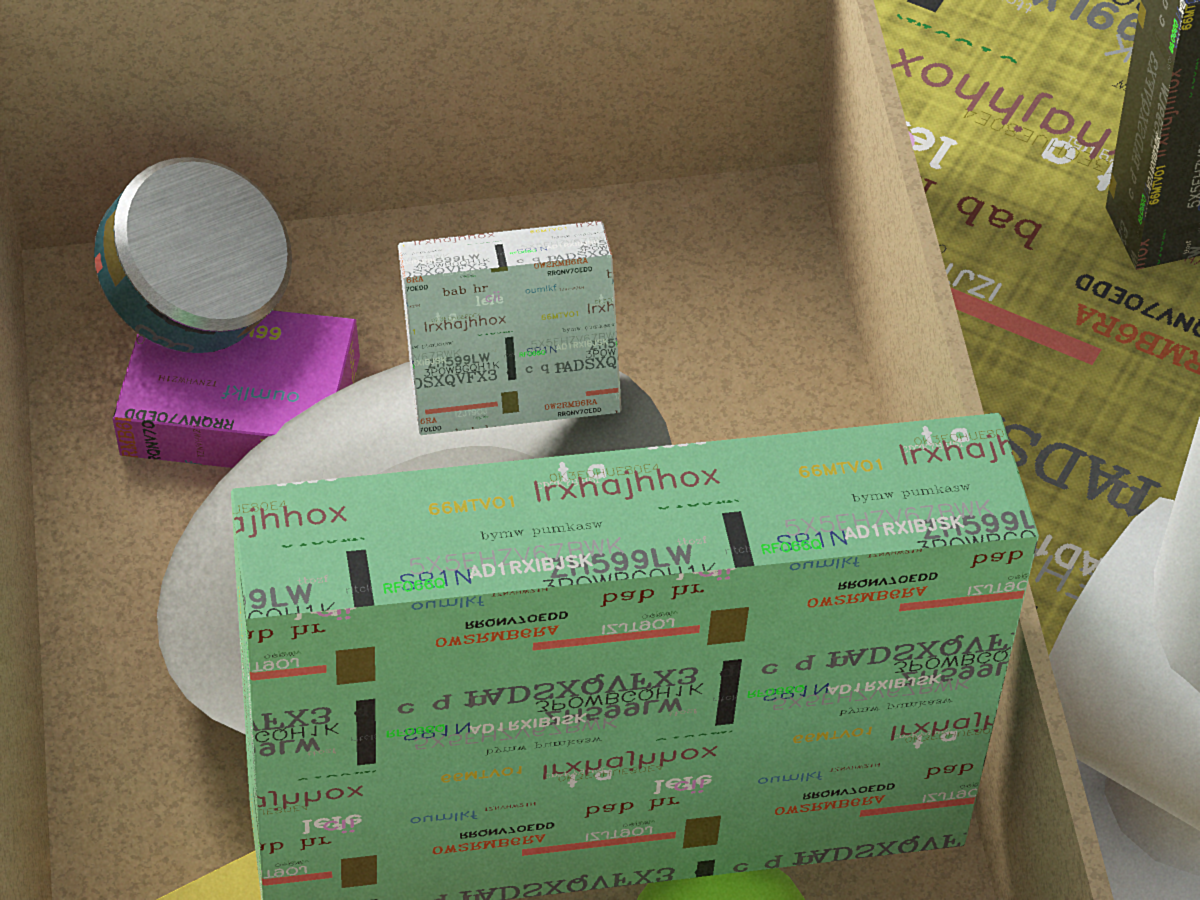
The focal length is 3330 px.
How distant is the spot at pixel (103, 641) from the can at (192, 255)? 18cm
Guess how far the box at (231, 389) is from the lens. 150cm
What distance separates the box at (231, 389) from the spot at pixel (805, 243)? 29cm
Need depth of the can at (192, 255) from the camera. 148cm
